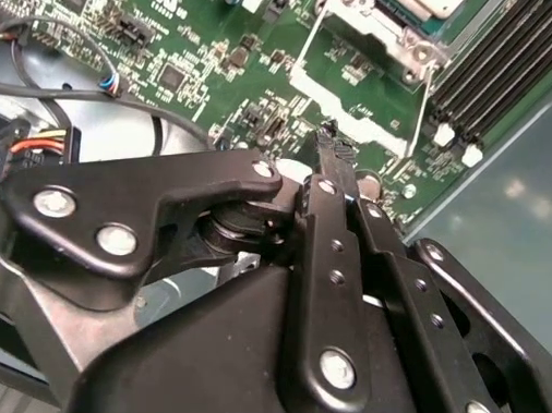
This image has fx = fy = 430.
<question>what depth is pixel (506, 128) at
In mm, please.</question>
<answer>roughly 224 mm</answer>
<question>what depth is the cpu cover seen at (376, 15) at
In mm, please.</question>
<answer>roughly 195 mm</answer>
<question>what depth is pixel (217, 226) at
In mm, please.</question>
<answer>roughly 111 mm</answer>
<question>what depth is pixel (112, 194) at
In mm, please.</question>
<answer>roughly 79 mm</answer>
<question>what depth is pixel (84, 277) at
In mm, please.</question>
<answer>roughly 66 mm</answer>
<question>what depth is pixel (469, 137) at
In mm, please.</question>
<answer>roughly 219 mm</answer>
